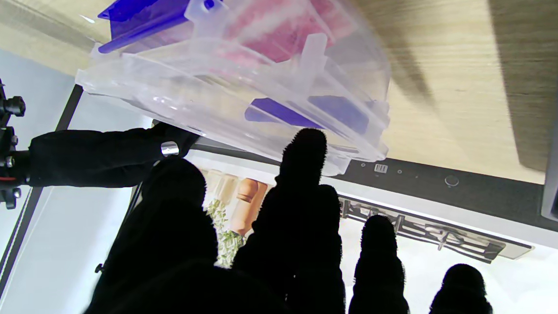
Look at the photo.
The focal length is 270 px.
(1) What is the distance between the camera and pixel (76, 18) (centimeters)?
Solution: 27.9
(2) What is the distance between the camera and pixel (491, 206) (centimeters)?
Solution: 42.5
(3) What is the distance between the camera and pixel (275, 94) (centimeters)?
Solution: 10.2
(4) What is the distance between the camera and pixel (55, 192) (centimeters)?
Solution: 94.8
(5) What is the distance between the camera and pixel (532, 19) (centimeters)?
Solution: 11.3
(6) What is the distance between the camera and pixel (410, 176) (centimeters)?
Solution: 50.6
